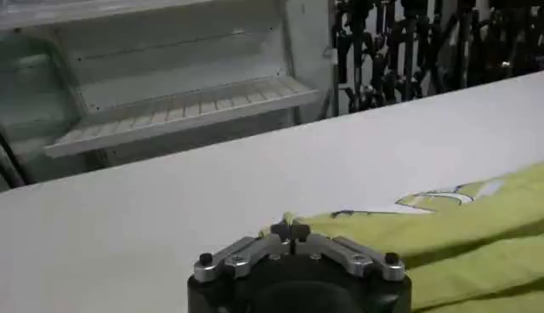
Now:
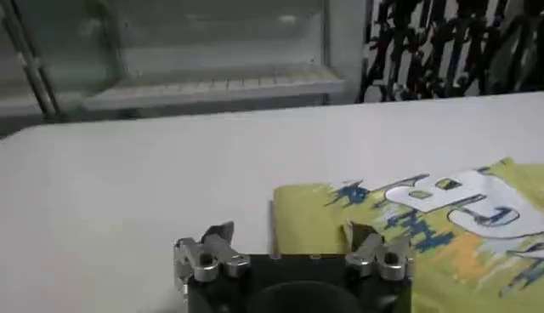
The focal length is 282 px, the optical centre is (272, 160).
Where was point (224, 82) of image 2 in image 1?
[195, 106]
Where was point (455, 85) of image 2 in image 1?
[412, 80]
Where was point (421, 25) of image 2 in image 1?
[378, 31]
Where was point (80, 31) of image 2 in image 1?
[27, 74]
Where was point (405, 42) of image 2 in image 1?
[364, 47]
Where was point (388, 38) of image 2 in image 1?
[347, 45]
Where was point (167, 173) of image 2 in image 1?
[183, 223]
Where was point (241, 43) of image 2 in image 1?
[204, 65]
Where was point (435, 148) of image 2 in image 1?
[437, 152]
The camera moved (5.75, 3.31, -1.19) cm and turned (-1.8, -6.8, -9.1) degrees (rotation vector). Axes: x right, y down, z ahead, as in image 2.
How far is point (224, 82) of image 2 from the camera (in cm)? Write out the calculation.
In image 1: (195, 106)
Lens distortion: small
With the camera's turn undone = (195, 106) rotated by (1.8, 6.8, 9.1) degrees = (239, 89)
Shift in x = 239 − 224 = 15 px
Pixels from centre = 239 − 272 = -33 px
Depth = (focal length × move right − pixels from centre × move ahead) / shift = (282 × 5.75 − (-33) × (-1.19)) / 15 = (1621.5 − 39.27) / 15 = 1582.23 / 15 = 105.5 cm
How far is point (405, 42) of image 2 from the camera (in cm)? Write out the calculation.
In image 1: (364, 47)
Lens distortion: small
With the camera's turn undone = (364, 47) rotated by (1.8, 6.8, 9.1) degrees = (423, 50)
Shift in x = 423 − 405 = 18 px
Pixels from centre = 423 − 272 = 151 px
Depth = (focal length × move right − pixels from centre × move ahead) / shift = (282 × 5.75 − 151 × (-1.19)) / 18 = (1621.5 − (-179.69)) / 18 = 1801.19 / 18 = 100.1 cm
